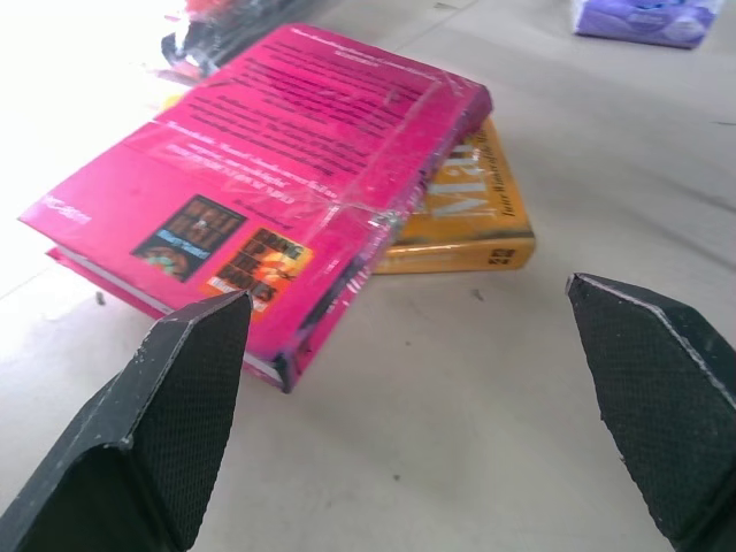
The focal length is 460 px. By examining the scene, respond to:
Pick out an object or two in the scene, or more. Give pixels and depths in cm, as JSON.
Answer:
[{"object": "book", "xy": [277, 194], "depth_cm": 17.9}]

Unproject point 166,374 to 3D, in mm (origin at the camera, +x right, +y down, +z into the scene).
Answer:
(-29, 14, 64)

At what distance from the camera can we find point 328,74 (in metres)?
0.230

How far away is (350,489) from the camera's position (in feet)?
0.559

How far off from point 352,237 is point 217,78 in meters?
0.120

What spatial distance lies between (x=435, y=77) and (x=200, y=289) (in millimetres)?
167

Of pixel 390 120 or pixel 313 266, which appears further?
pixel 390 120

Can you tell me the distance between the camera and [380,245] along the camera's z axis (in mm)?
175

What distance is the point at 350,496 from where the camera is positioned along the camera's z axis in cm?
16.9

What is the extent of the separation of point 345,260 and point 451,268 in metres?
0.079

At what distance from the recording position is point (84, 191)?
0.177 meters

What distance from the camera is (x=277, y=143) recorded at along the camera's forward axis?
197 mm

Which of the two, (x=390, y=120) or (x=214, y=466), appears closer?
(x=214, y=466)

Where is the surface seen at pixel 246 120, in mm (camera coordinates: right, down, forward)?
(-55, -71, 205)

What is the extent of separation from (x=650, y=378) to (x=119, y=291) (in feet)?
0.557

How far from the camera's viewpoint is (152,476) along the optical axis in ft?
0.198

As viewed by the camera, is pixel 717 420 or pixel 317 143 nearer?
pixel 717 420

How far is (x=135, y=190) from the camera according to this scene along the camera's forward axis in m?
0.178
